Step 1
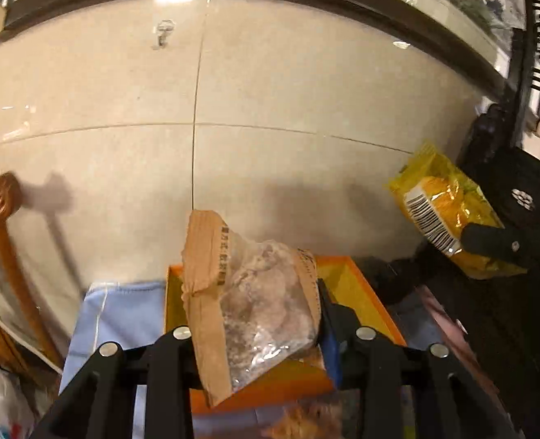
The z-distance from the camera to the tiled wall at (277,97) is thirteen inches.
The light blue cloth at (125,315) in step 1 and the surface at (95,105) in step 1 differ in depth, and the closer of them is the surface at (95,105) in step 1.
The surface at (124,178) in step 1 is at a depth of thirteen inches.
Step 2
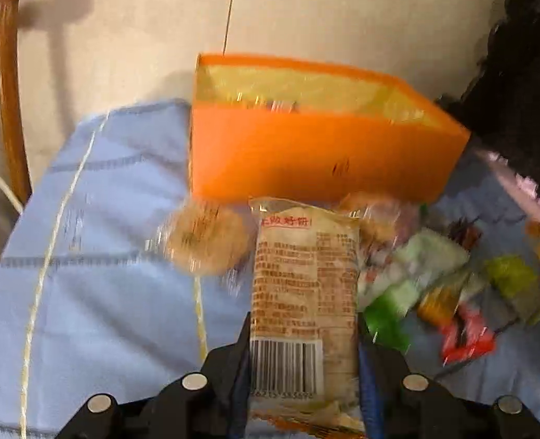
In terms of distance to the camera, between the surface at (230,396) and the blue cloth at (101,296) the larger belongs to the blue cloth at (101,296).
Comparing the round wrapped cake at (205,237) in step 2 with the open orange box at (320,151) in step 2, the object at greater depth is the open orange box.
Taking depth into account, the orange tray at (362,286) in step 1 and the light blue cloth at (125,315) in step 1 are seventeen inches apart.
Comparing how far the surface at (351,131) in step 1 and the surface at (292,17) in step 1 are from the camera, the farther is the surface at (351,131) in step 1.
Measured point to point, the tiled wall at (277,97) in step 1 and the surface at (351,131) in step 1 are five inches apart.
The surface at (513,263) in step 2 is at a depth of twelve inches.
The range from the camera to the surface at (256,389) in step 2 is four inches.
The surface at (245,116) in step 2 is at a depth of eleven inches.
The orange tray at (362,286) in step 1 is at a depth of sixteen inches.
